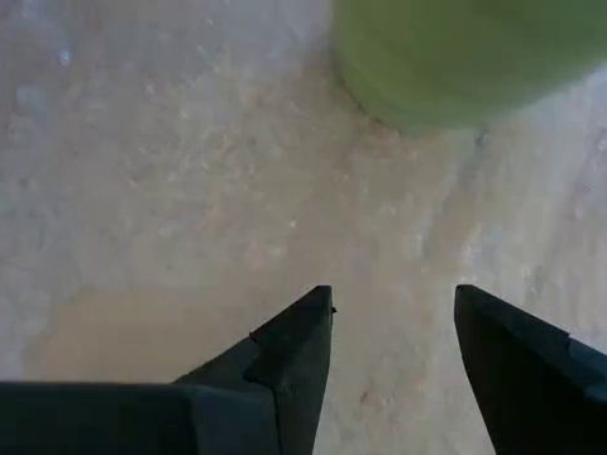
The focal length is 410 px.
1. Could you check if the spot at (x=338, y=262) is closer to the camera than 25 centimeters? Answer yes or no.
Yes.
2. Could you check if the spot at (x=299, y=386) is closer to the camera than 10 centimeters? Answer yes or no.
Yes.
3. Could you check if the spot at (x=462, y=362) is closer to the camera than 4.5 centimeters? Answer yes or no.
No.
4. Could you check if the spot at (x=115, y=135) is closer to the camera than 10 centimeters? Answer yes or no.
No.
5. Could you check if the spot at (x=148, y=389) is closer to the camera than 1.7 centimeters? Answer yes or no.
No.
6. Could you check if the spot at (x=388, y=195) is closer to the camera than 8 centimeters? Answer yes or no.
No.
